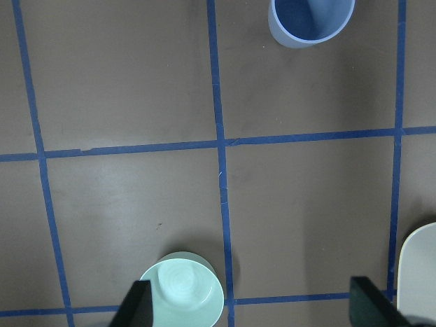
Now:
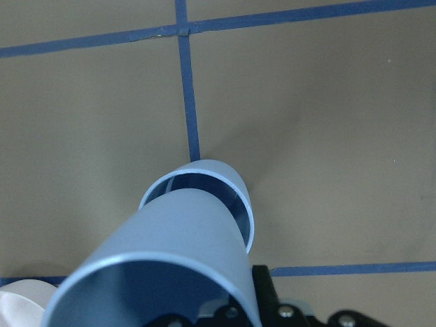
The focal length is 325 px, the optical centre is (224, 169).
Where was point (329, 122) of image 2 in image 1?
[118, 36]
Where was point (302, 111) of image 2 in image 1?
[99, 27]
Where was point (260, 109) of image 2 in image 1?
[69, 25]
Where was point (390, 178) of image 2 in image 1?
[164, 78]
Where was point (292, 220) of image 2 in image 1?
[100, 111]
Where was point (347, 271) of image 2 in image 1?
[142, 149]
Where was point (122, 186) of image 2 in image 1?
out of view
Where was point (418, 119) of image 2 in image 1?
[179, 35]
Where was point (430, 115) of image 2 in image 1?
[187, 32]
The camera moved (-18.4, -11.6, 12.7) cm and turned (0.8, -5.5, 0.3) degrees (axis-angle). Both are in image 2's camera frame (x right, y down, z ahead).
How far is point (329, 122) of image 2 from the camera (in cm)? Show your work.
In image 1: (118, 36)
Lens distortion: small
With the camera's turn undone = (118, 36) rotated by (-0.8, 5.5, -0.3) degrees = (151, 45)
Parallax in x = 151 − 329 = -178 px
Pixels from centre = 151 − 224 = -73 px
Depth = (focal length × move right − pixels from centre × move ahead) ÷ parallax = (325 × (-18.4) − (-73) × 12.7) ÷ (-178) = (-5980 − (-927.1)) ÷ (-178) = -5052.9 ÷ (-178) = 28.4 cm
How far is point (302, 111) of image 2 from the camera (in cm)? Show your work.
In image 1: (99, 27)
Lens distortion: small
With the camera's turn undone = (99, 27) rotated by (-0.8, 5.5, -0.3) degrees = (134, 37)
Parallax in x = 134 − 302 = -168 px
Pixels from centre = 134 − 224 = -90 px
Depth = (focal length × move right − pixels from centre × move ahead) ÷ parallax = (325 × (-18.4) − (-90) × 12.7) ÷ (-168) = (-5980 − (-1143)) ÷ (-168) = -4837 ÷ (-168) = 28.8 cm
